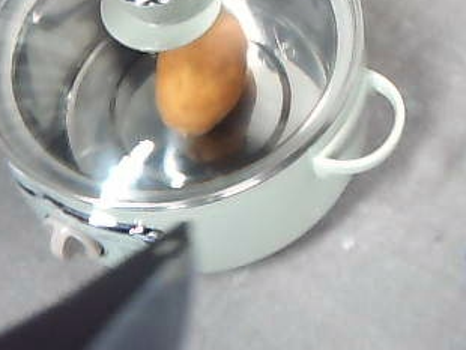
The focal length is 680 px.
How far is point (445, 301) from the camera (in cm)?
47.2
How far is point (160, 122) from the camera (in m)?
0.503
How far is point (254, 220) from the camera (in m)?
0.407
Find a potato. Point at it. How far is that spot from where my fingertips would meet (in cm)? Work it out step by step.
Where the fingertips would meet: pixel (334, 238), depth ≈ 13.4 cm
Potato: pixel (200, 83), depth ≈ 44.1 cm
Forward = object depth − fingertip depth = 44.1 − 13.4 = 30.7 cm
Right of the fingertips ≈ -8.7 cm
Down from the fingertips ≈ -4.2 cm
Distance = √(forward² + right² + down²) = √(30.7² + (-8.7)² + (-4.2)²) = 32.2 cm
